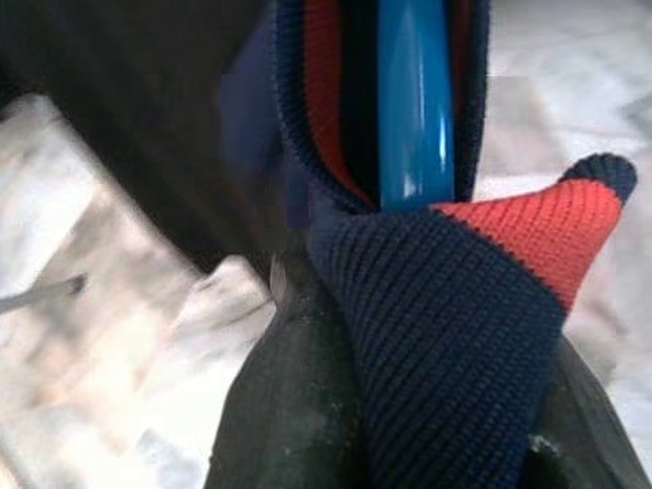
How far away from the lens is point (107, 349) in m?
0.89

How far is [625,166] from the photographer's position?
7.1 centimetres

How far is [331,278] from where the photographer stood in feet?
0.20

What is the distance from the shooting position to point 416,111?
67mm

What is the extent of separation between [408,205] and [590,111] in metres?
1.02

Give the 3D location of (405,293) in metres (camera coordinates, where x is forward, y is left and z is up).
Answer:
(0.056, -0.008, -0.005)

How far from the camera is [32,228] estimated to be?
103.2cm

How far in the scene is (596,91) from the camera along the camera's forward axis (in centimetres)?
97.2

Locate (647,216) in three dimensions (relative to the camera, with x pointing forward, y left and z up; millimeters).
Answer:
(838, -502, 44)

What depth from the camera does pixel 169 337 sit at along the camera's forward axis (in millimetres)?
877

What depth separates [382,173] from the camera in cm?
6.9

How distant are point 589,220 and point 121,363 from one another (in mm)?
902

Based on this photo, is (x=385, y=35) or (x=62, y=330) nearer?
(x=385, y=35)

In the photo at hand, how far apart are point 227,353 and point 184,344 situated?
7.2cm

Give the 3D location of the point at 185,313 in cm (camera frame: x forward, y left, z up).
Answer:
(89.0, 22.1, -10.9)

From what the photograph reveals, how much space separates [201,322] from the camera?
87.7cm

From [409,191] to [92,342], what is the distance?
93.0cm

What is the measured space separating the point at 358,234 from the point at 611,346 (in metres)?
0.82

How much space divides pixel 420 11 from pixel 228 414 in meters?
0.05

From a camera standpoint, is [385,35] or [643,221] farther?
[643,221]

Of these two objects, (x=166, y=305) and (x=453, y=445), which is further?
(x=166, y=305)
